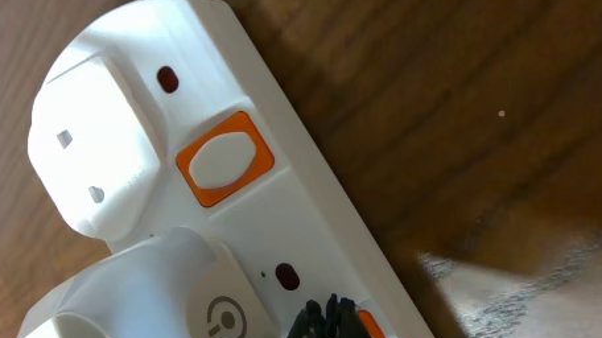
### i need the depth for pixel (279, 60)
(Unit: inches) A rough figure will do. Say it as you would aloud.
Five inches

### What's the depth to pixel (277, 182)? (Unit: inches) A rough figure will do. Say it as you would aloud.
Four inches

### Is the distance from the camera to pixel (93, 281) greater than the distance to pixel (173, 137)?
No

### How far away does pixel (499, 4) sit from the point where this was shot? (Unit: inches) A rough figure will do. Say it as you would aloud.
Three inches

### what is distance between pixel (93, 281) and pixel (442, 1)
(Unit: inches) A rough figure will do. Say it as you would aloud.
Four inches

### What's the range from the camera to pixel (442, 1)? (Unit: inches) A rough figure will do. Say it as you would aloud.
Four inches

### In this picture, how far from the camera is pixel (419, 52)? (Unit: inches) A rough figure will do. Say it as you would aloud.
Four inches

